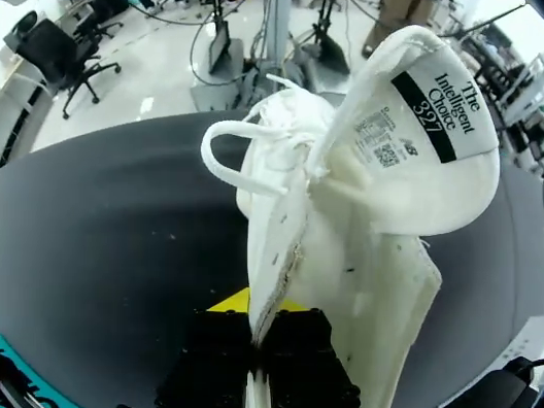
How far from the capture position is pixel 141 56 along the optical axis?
1.381 meters

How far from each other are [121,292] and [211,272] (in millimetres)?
98

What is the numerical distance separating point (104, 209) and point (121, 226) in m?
0.033

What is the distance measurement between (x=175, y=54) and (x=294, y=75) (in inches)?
48.13

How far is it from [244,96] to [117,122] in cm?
92.4

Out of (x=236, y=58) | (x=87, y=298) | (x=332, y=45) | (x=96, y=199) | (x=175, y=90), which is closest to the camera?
(x=87, y=298)

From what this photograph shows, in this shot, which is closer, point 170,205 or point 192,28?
point 170,205

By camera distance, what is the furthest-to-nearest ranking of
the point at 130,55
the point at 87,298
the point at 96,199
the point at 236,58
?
the point at 130,55
the point at 236,58
the point at 96,199
the point at 87,298

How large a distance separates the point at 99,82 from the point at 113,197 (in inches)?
80.81

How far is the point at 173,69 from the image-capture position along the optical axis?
4.240 ft

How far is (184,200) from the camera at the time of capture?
192 mm

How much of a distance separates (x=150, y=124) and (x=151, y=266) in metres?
0.165

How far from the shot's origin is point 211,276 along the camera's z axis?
0.171m

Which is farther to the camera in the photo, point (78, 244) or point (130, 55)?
point (130, 55)

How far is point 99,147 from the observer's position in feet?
0.682

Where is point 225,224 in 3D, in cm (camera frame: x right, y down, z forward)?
(-4.1, 1.8, 18.6)

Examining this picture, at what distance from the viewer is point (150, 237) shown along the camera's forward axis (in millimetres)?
179

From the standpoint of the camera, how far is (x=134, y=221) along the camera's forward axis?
0.182m

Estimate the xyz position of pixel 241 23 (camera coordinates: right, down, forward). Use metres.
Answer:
(-0.277, -1.839, 1.629)

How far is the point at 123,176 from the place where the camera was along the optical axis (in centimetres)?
19.6

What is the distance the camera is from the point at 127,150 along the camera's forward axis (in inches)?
8.14

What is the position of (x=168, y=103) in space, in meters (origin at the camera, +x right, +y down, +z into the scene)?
(-0.647, -0.641, 1.161)

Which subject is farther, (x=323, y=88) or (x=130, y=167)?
(x=323, y=88)
